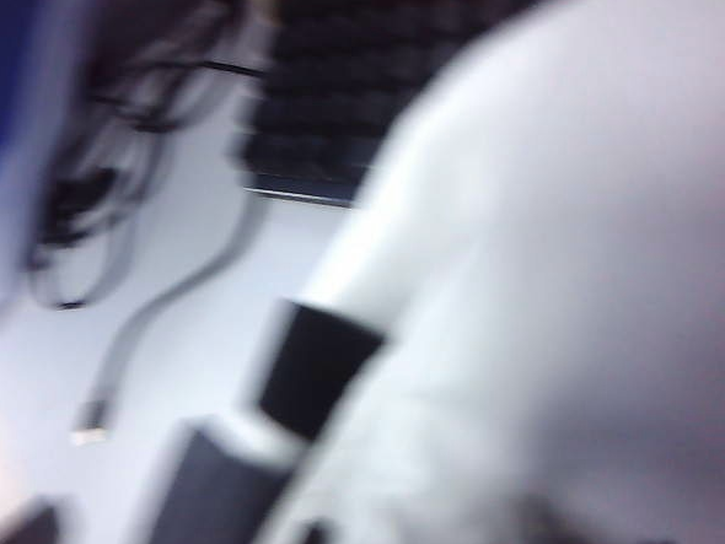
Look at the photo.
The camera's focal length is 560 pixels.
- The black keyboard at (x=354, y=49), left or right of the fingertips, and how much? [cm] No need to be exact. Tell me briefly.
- Close to 1 centimeter right.
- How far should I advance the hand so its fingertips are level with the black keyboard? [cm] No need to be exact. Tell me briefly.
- 21 centimeters.
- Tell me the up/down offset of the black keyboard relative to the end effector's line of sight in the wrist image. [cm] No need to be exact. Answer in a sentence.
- Jog 4 centimeters up.
